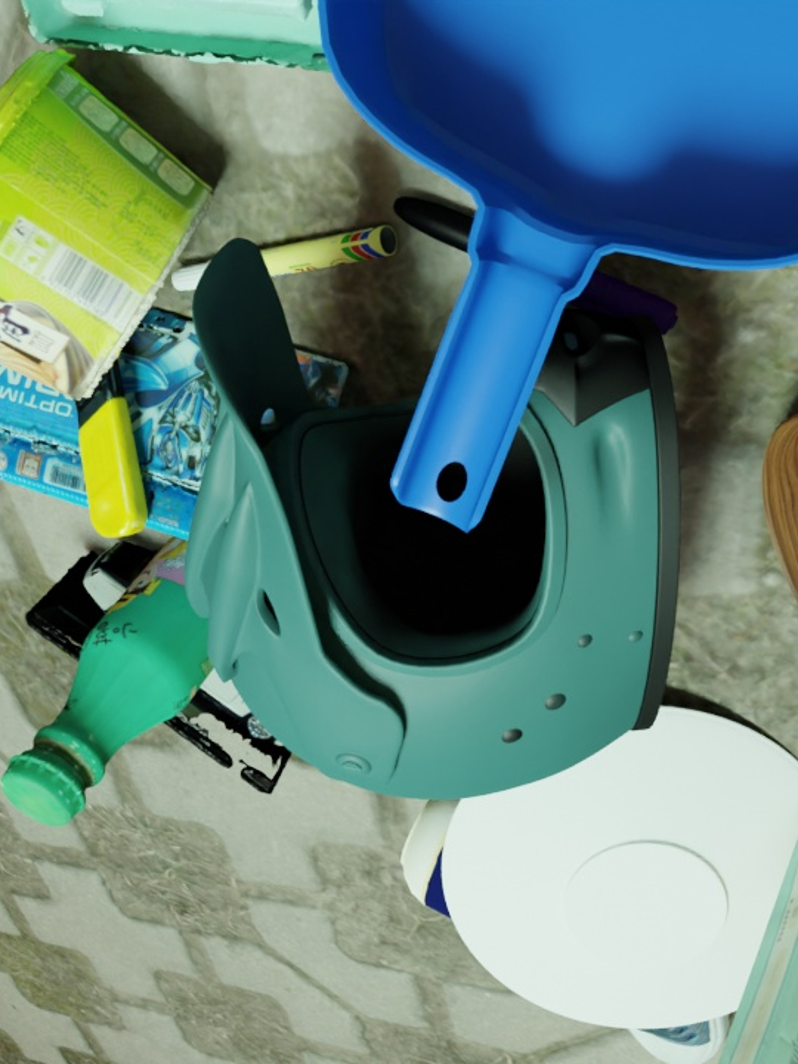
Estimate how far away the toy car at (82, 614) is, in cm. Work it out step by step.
Edges: (58, 580), (290, 759)
True size ~ 18.8 cm
Size in the image = sqrt((290 - 58)**2 + (759 - 580)**2) = 293 px
Focal length ~ 1360 px
Distance = focal length * true size / size in the image = 1360 * 18.8 / 293 = 87.3 cm
